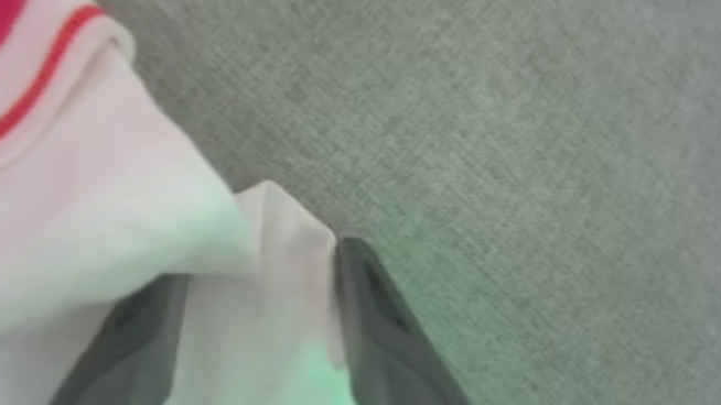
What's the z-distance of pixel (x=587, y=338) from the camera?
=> 0.141 m
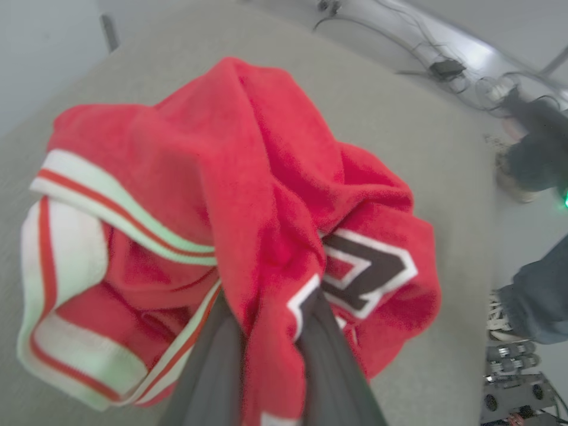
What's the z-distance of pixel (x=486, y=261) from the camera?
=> 0.329 m
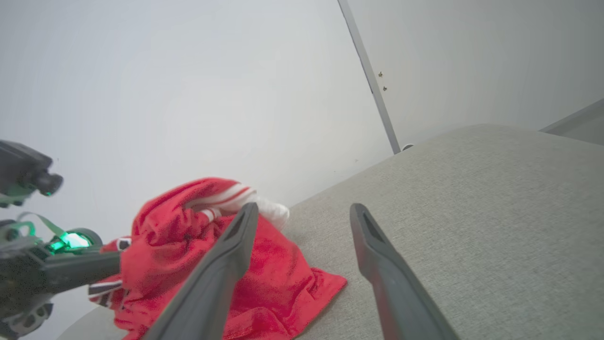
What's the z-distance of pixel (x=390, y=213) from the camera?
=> 0.302 m
